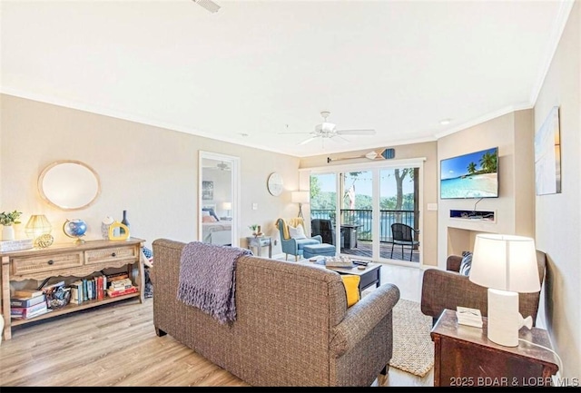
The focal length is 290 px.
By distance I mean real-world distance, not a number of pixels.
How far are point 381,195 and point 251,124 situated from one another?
10.2 feet

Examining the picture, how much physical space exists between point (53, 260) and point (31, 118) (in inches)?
61.2

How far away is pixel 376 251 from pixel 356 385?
448 cm

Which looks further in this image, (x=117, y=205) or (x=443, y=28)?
(x=117, y=205)

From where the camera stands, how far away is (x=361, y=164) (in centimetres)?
610

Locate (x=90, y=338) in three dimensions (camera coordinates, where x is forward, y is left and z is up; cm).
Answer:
(260, 181, -129)

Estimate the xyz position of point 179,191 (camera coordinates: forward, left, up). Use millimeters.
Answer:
(4492, 1736, 85)

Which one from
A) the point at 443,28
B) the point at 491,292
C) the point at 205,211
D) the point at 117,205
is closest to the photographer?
the point at 491,292

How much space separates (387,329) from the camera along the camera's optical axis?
2020 mm

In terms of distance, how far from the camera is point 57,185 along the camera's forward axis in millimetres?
3260

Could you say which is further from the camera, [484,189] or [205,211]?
[205,211]

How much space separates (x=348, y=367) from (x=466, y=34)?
231 cm

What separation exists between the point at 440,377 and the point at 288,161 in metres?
5.51

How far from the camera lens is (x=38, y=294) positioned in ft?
9.39

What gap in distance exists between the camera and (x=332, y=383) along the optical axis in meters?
1.50

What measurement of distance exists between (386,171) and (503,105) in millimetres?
2501

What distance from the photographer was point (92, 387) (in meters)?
1.93

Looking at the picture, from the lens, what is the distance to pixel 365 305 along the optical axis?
1731 millimetres

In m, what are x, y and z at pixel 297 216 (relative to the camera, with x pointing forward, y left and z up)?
(6.98, -0.17, -0.48)

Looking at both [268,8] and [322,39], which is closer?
[268,8]

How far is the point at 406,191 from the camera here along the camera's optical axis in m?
5.66

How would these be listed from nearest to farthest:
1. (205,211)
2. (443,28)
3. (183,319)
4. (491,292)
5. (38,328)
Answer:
(491,292)
(443,28)
(183,319)
(38,328)
(205,211)

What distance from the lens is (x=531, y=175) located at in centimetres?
346
